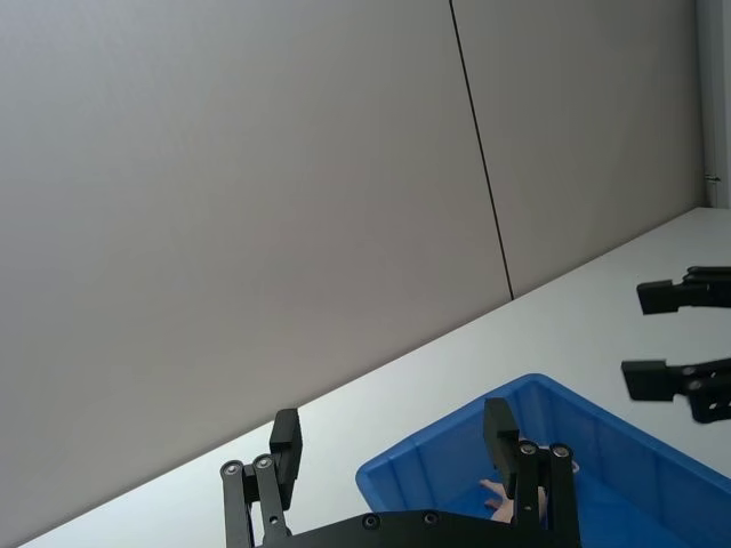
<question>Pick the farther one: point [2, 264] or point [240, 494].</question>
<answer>Point [2, 264].</answer>
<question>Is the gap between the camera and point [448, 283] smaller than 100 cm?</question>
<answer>Yes.</answer>
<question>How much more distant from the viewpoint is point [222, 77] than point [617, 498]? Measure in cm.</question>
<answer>14.5 cm.</answer>
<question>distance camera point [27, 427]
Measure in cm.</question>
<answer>45.5 cm.</answer>
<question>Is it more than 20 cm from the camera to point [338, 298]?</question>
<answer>Yes.</answer>
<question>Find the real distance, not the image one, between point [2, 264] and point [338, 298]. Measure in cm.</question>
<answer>34.4 cm.</answer>
